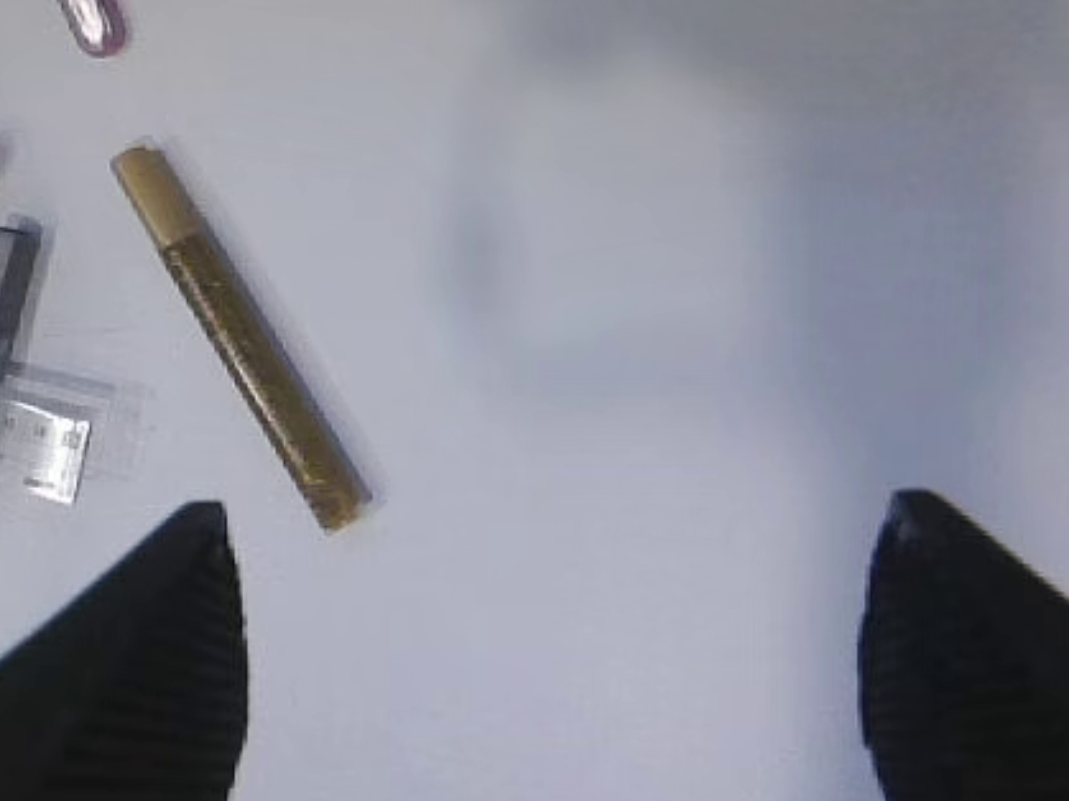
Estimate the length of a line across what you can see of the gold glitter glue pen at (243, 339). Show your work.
Actual size: about 12.9 cm
Opposite edges: (131, 151), (351, 518)
Size in pixels = sqrt((351 - 131)^2 + (518 - 151)^2) = 428 px
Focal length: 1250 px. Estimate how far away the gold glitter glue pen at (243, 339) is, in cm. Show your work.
Depth = focal length * actual size / size in pixels = 1250 * 12.9 / 428 = 37.7 cm
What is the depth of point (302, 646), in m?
0.383
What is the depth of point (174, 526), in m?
0.110
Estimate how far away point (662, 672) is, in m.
0.368
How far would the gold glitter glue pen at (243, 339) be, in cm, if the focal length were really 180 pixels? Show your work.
Depth = focal length * actual size / size in pixels = 180 * 12.9 / 428 = 5.4 cm
